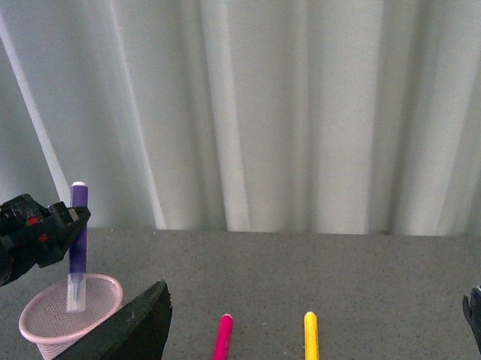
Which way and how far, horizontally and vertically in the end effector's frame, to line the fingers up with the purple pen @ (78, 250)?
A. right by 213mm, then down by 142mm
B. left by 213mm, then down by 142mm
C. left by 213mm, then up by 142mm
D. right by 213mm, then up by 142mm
B

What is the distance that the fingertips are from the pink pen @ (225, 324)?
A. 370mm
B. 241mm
A

